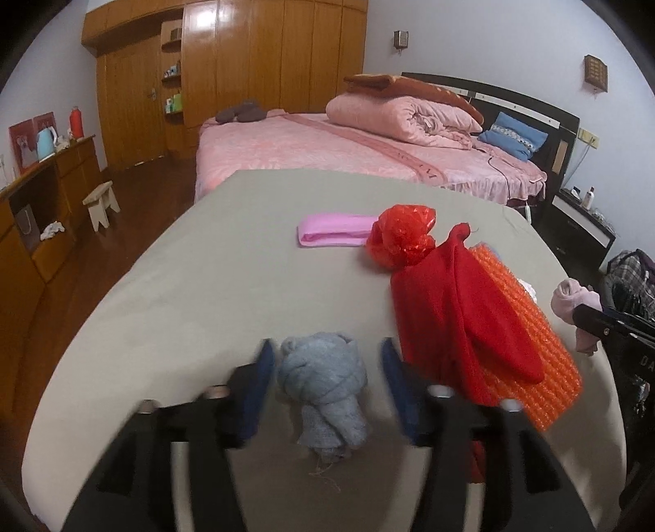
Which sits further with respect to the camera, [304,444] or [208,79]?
[208,79]

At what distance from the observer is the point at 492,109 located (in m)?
1.310

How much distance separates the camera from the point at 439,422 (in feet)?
0.201

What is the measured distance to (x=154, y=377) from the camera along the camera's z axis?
0.130m

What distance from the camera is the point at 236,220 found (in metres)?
0.275

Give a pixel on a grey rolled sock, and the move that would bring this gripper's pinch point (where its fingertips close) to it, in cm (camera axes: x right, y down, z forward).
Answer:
(323, 393), offset (-0.2, 1.7, -2.5)

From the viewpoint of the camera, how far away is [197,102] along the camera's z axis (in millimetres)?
2020

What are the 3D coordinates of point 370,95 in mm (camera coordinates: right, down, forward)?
(201, -862, 934)

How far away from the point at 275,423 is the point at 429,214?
18.0 cm

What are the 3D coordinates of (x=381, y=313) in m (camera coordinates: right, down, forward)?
(0.041, 0.026, 0.186)

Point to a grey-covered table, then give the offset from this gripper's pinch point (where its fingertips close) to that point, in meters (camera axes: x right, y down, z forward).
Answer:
(172, 295), offset (-0.133, -0.021, 0.055)

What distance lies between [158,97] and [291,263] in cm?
353.2

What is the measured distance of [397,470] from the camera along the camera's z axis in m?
0.102

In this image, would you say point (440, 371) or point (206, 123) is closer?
point (440, 371)

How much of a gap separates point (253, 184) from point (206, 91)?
283.0 cm

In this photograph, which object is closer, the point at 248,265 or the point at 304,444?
the point at 304,444

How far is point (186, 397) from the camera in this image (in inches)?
4.91

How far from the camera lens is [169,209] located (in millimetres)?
1454

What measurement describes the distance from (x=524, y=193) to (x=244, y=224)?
4.740ft
